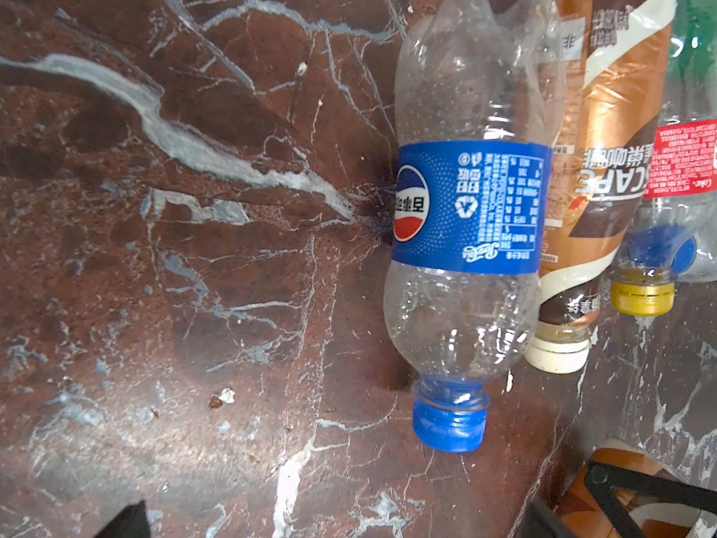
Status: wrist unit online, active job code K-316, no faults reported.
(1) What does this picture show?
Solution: Several plastic drink bottles lie close together on a dark reddish-brown marbled surface with pale veins.
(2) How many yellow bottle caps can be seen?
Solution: One
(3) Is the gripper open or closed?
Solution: It is open
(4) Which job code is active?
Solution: The active job code is K-316.
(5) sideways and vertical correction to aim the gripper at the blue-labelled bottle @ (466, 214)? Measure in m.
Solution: right 0.047 m; up 0.041 m
